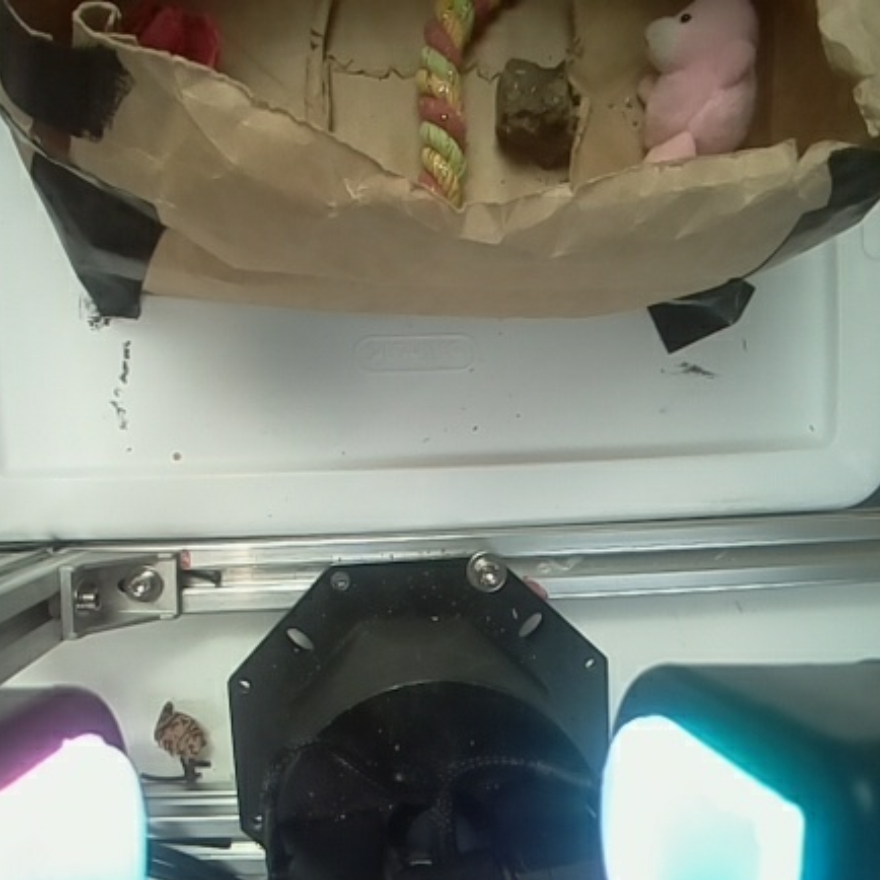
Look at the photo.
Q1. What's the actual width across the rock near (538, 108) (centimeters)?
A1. around 3.2 cm

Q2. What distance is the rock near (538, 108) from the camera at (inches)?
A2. around 10.3 in

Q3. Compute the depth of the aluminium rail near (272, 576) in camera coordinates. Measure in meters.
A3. around 0.300 m

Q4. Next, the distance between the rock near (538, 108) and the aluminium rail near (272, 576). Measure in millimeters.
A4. around 224 mm

